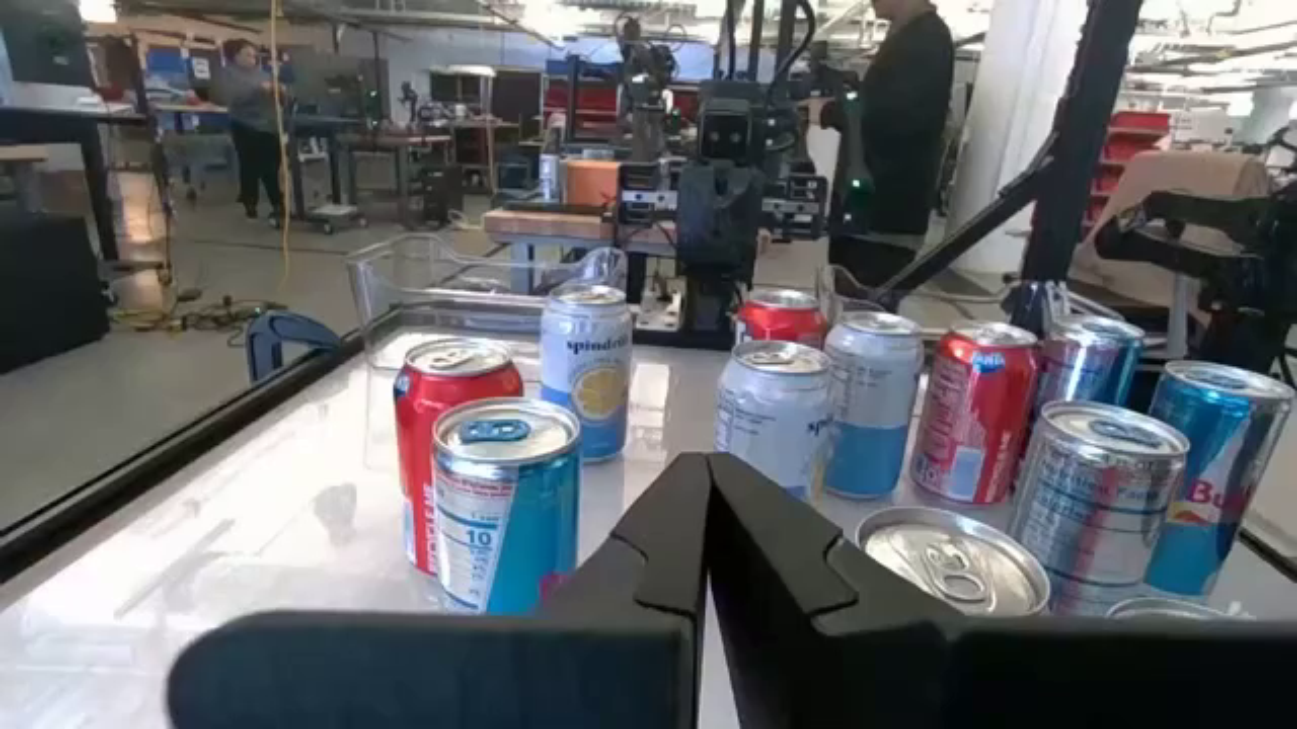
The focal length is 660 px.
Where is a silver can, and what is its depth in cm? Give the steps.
Pixel: (773, 397)
Edge pixels: (718, 406), (828, 425)
Size in pixels = √((828 − 718)² + (425 − 406)²) = 112 px
True size ≈ 6.1 cm
Depth = focal length × true size ÷ size in pixels = 660 × 6.1 ÷ 112 = 35.9 cm
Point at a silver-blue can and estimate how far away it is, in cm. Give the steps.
Pixel: (507, 438)
Edge pixels: (436, 506), (576, 506)
Size in pixels = 576 − 436 = 140 px
True size ≈ 5.0 cm
Depth = focal length × true size ÷ size in pixels = 660 × 5.0 ÷ 140 = 23.6 cm
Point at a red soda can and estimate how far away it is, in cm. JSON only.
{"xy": [781, 314], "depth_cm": 48.1}
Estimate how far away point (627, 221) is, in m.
0.619
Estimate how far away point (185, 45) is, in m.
4.044
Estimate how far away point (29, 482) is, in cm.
200.8
